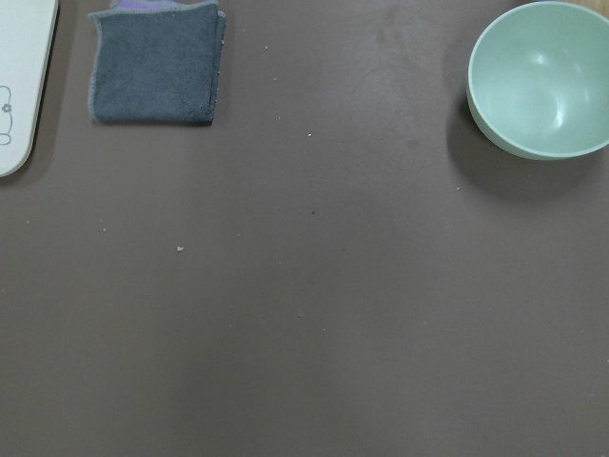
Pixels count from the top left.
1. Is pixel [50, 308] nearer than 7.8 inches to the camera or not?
No.
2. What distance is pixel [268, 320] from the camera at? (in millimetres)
The camera is 392 millimetres from pixel [268, 320].
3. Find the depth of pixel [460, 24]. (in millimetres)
The depth is 422 millimetres.
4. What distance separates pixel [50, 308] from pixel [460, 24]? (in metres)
~0.473 metres
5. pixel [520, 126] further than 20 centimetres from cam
Yes.
